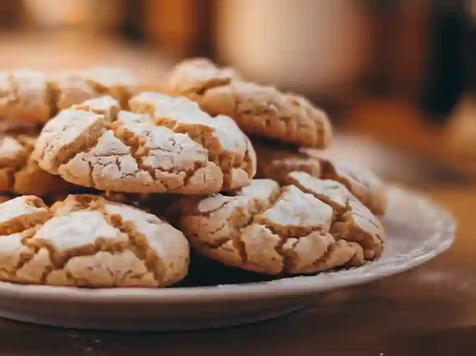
The real-world length of the crinkle cookie at pixel (145, 146) comes to approximately 74mm.
Straight-line distance, the pile of cookies at pixel (140, 181) to the crinkle cookie at pixel (145, 146): 14mm.
